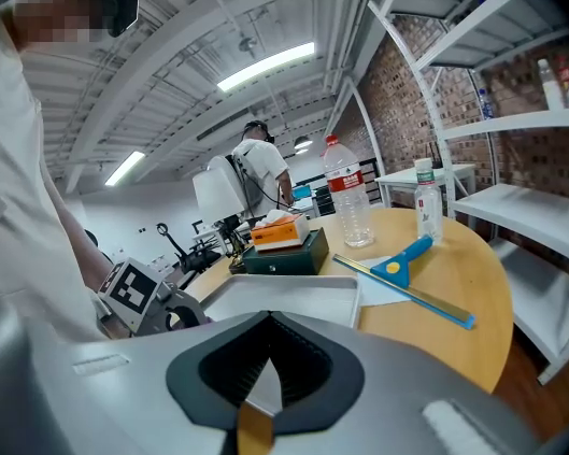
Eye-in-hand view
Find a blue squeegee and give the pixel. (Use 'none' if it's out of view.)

(404, 265)

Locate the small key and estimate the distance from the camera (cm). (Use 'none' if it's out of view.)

none

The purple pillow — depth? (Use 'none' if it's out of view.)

none

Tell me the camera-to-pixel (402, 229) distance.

It's roughly 44 centimeters from the lens.

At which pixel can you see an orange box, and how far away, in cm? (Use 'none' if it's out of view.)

(279, 242), 44 centimeters

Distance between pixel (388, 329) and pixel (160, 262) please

They're about 423 centimeters apart.

